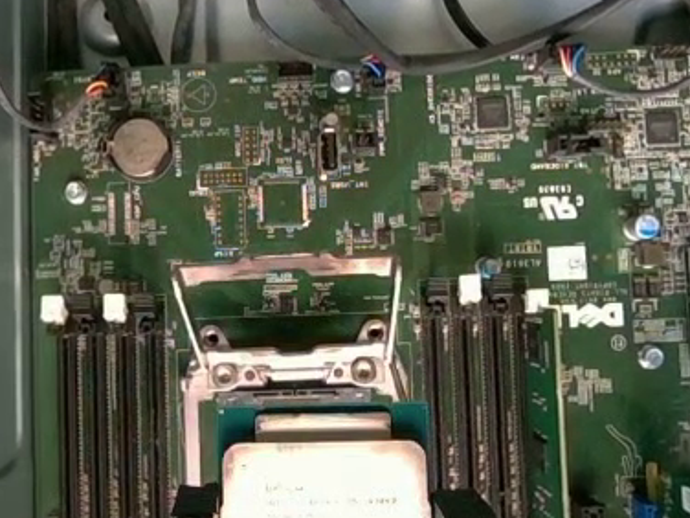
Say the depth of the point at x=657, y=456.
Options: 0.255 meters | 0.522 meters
0.255 meters

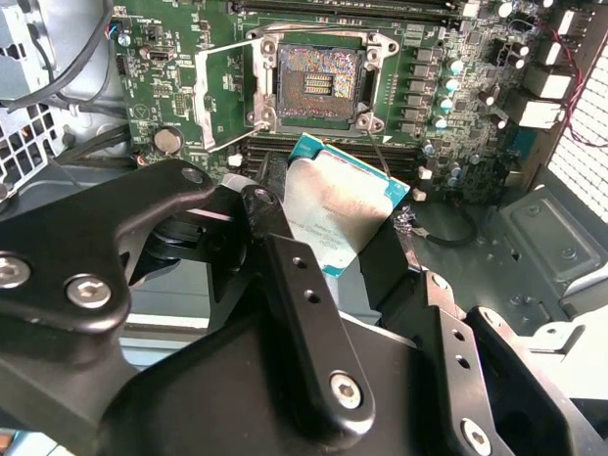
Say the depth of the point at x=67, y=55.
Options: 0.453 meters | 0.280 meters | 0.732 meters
0.280 meters

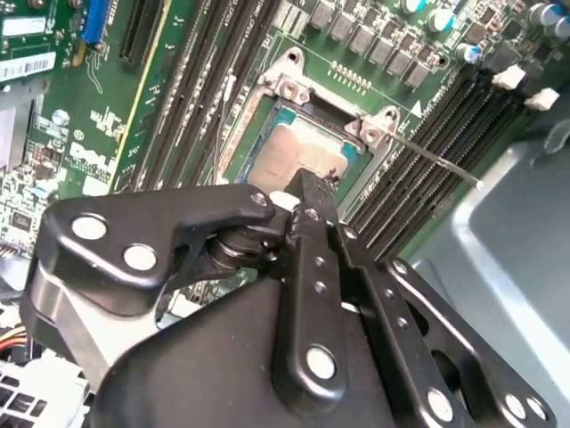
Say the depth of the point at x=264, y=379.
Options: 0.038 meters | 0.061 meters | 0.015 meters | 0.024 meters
0.061 meters

